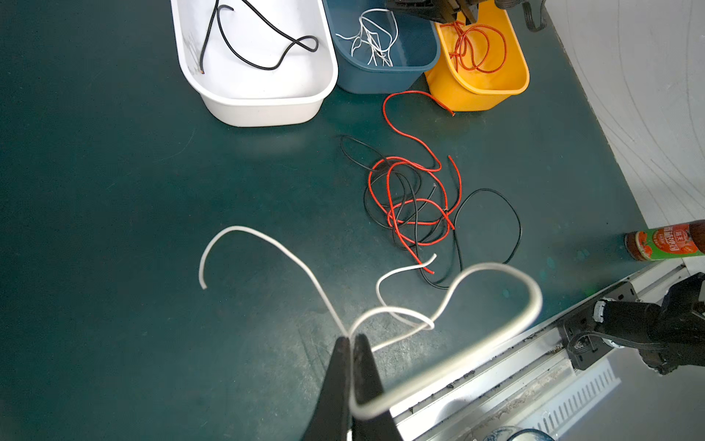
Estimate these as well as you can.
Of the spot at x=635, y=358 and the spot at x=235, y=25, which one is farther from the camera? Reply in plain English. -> That would be the spot at x=635, y=358.
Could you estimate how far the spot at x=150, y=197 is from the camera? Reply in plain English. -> Somewhere near 26.2 cm.
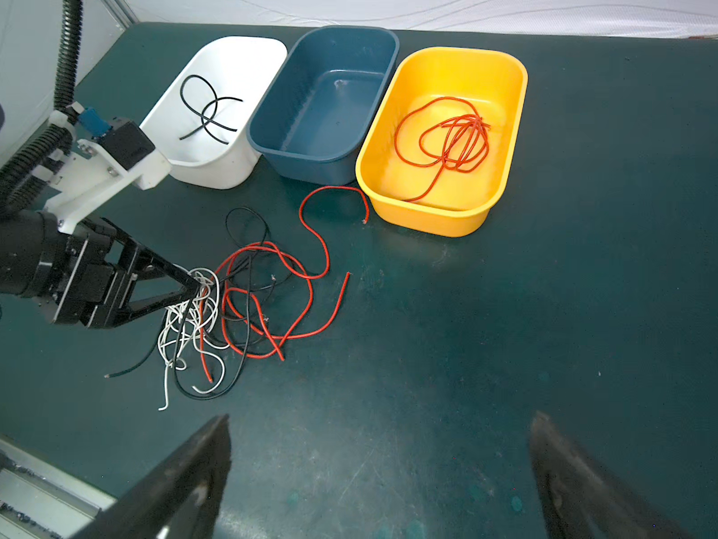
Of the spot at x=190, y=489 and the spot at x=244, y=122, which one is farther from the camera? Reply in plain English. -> That would be the spot at x=244, y=122.
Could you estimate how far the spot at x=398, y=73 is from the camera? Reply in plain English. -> Somewhere near 38.6 cm.
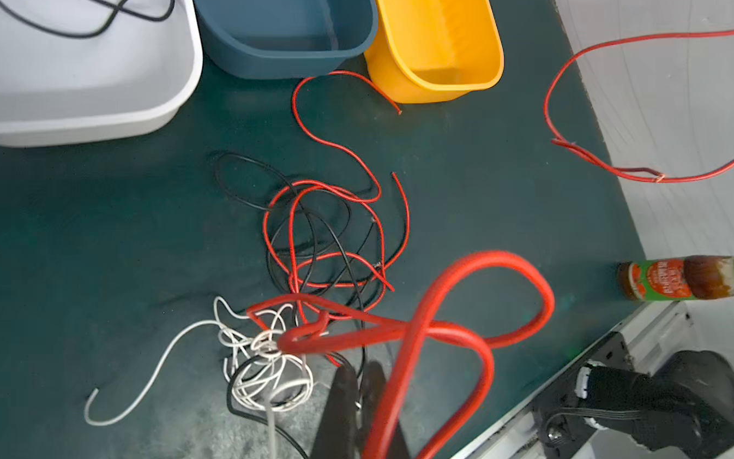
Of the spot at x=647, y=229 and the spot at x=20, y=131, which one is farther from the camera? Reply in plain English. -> That would be the spot at x=647, y=229.
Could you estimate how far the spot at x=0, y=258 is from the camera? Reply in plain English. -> Somewhere near 23.5 cm.
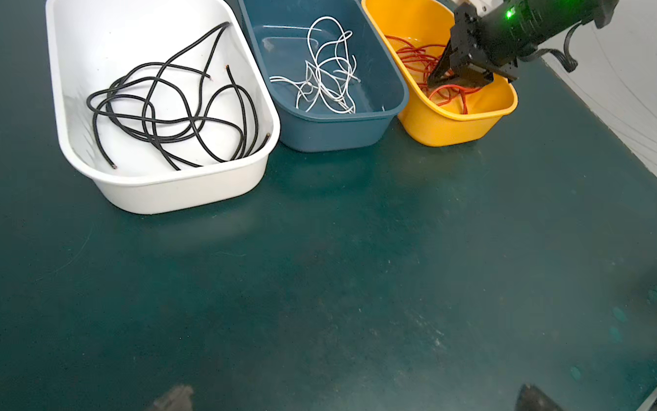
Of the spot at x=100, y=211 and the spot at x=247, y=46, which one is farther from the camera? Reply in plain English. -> That would be the spot at x=247, y=46.
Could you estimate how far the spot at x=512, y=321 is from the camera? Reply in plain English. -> Somewhere near 32.8 cm.
